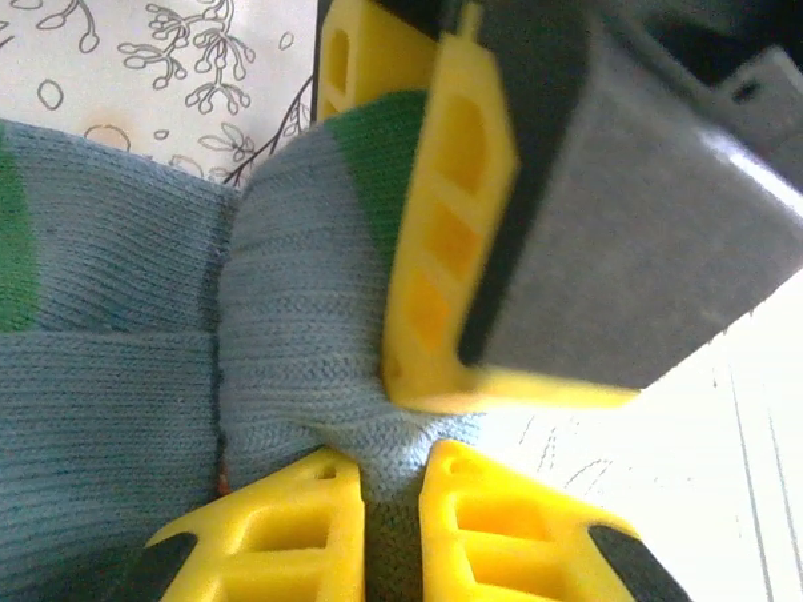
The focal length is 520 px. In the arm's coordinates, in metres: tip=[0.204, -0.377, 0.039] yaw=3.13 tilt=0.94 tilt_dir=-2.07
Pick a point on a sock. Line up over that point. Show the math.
Sock: pixel (304, 281)
Going straight down, the gripper lands at: (343, 472)
Offset right in the image ≈ -0.023 m
Offset up in the image ≈ 0.029 m
Image right, in the arm's axes = (cos(yaw), sin(yaw)) = (cos(3.13), sin(3.13)) = (-1.000, 0.012)
Image up, in the arm's axes = (-sin(yaw), cos(yaw)) = (-0.012, -1.000)
Move = offset right · image right + offset up · image up = -0.023 · (-1.000, 0.012) + 0.029 · (-0.012, -1.000) = (0.023, -0.029) m
Target = tip + move = (0.204, -0.377) + (0.023, -0.029) = (0.227, -0.406) m
Distance to move = √(0.023² + (-0.029)²) = 0.037 m
Already lined up (within 0.02 m)? 0.037 ≥ 0.02, so no
